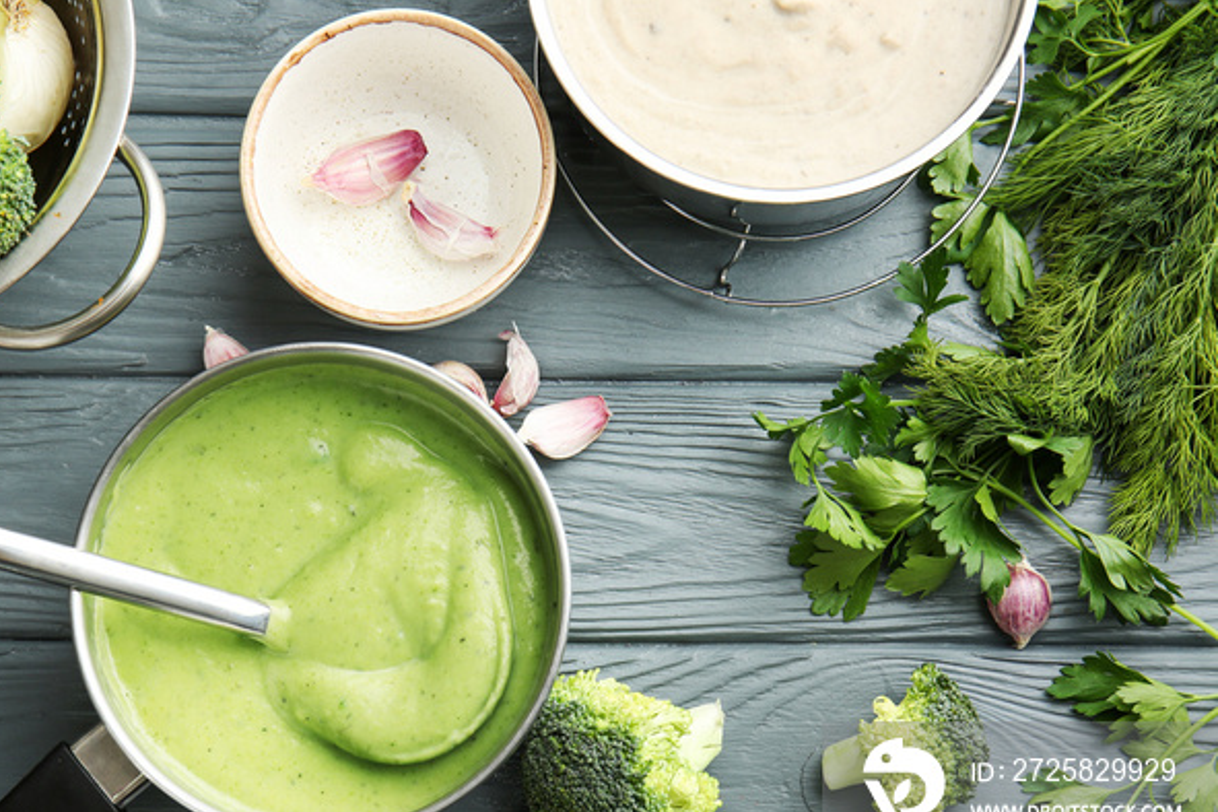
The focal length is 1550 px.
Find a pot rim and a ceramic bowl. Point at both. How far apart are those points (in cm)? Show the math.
Pot rim: at (297, 359), depth ≈ 50.7 cm
Ceramic bowl: at (452, 172), depth ≈ 55.5 cm
Offset in the image plane ≈ 8.6 cm
Depth offset = 55.5 - 50.7 = 4.8 cm
Total distance = √(offset in the image plane² + depth offset²) = √(8.6² + 4.8²) = 9.8 cm
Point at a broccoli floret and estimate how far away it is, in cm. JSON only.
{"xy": [621, 775], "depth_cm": 52.0}
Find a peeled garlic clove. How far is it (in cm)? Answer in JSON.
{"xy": [369, 167], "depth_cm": 54.2}
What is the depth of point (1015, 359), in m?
0.551
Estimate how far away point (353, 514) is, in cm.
50.8
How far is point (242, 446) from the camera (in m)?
0.510
